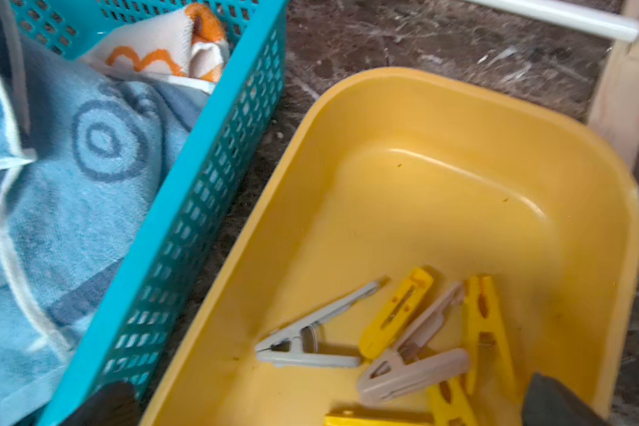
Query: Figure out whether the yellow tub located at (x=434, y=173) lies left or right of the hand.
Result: Right.
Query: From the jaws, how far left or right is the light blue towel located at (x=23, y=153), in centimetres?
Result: Left by 14.6 cm.
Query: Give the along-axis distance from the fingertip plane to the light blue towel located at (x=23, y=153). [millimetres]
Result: 113 mm.
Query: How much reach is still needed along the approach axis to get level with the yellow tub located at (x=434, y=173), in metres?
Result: 0.162 m.
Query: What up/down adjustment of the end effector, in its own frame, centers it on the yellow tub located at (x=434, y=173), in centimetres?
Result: Down by 2.6 cm.
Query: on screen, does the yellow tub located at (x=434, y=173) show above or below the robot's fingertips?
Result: Above.
